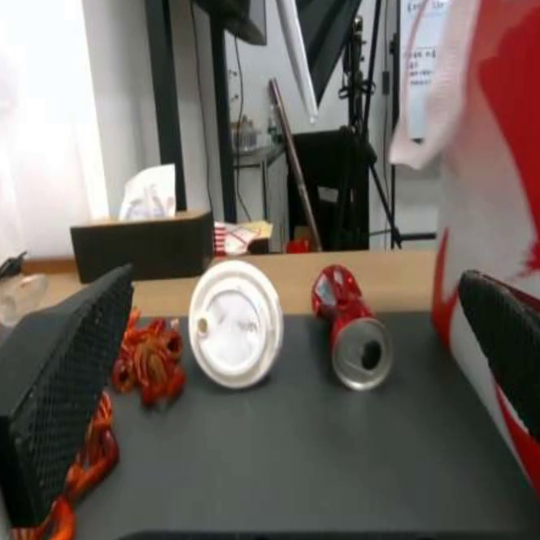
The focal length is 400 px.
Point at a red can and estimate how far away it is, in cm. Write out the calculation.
Location: (362, 356)
Edge pixels: (330, 266), (373, 387)
Span in pixels = sqrt((373 - 330)^2 + (387 - 266)^2) = 128 px
True span: about 12.5 cm
Depth = focal length * true span / span in pixels = 400 * 12.5 / 128 = 39.1 cm
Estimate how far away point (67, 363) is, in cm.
8.0
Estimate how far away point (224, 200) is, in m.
1.386
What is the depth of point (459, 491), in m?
0.250
